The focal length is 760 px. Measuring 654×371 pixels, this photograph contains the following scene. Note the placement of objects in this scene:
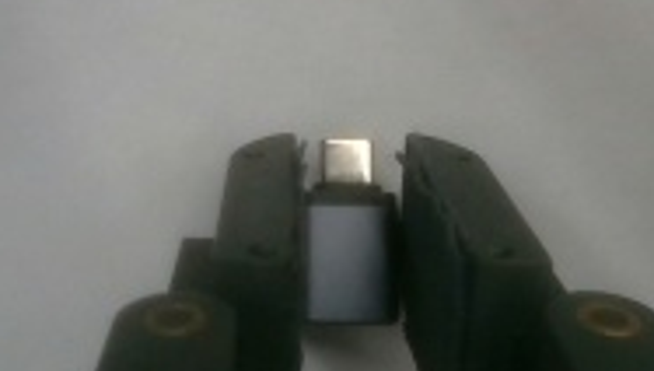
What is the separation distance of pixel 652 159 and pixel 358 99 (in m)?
0.047

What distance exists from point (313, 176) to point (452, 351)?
32 millimetres

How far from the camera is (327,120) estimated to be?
12.3 cm

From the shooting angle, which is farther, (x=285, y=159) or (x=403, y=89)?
(x=403, y=89)

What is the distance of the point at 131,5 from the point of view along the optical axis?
0.125 meters

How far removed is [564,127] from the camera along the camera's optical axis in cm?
12.4

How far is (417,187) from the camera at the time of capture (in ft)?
0.290

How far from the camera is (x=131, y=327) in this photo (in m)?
0.067

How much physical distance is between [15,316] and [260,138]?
1.82 inches

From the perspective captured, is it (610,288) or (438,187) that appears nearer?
(438,187)

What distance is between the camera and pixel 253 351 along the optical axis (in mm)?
73

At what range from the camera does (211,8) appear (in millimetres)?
126

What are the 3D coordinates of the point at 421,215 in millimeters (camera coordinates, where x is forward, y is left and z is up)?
(86, -10, -3)

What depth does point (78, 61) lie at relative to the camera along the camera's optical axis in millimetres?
123

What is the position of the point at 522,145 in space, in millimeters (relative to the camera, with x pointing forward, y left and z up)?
(123, -31, 7)

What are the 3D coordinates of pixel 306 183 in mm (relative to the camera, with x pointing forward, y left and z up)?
(97, 3, 0)

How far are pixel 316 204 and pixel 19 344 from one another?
5.4cm

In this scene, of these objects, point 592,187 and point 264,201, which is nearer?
point 264,201

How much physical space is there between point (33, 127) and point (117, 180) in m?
0.017

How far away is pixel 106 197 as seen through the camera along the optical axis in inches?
4.64
